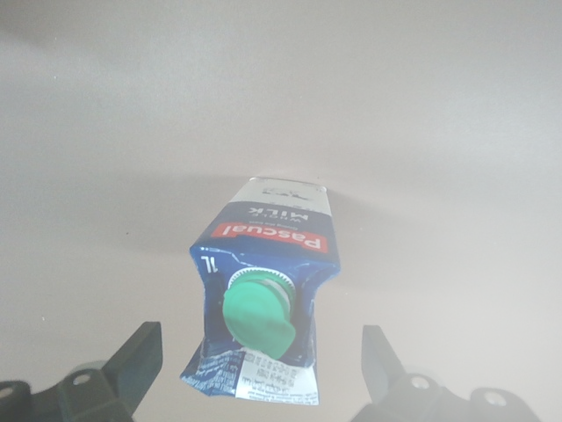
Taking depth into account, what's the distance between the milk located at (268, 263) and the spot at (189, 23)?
Around 254 millimetres.
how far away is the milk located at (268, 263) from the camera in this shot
Looks like 152 millimetres.
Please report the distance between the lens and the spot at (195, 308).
Its depth is about 376 millimetres.
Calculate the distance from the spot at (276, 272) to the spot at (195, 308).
My estimate is 256 millimetres.
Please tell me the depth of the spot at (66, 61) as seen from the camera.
Looks like 313 millimetres.
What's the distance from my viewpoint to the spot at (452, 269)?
Estimated at 350 millimetres.
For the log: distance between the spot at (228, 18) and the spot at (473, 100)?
It's about 231 millimetres.
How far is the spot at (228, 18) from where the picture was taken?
Close to 297 millimetres.
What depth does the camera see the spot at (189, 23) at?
Approximately 299 millimetres.
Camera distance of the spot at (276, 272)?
Roughly 151 millimetres from the viewpoint.
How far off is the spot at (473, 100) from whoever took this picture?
Its depth is about 306 millimetres.
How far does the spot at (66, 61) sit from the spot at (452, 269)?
It comes to 427 millimetres.
